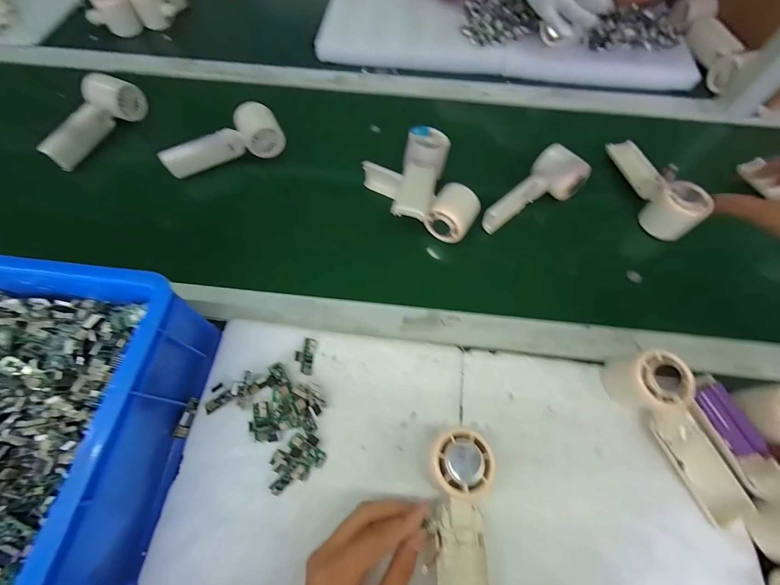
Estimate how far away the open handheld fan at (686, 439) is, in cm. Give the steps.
Endpoints: (628, 355), (750, 511)
Physical size ≈ 19.1 cm
Apparent size = √((750 - 628)² + (511 - 355)²) = 198 px
Focal length ≈ 330 px
Distance from the camera = focal length · physical size / apparent size = 330 · 19.1 / 198 = 31.8 cm
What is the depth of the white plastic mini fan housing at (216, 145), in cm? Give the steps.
Endpoints: (171, 174), (274, 114)
Physical size ≈ 17.8 cm
Apparent size = √((274 - 171)² + (174 - 114)²) = 119 px
Distance from the camera = focal length · physical size / apparent size = 330 · 17.8 / 119 = 49.4 cm
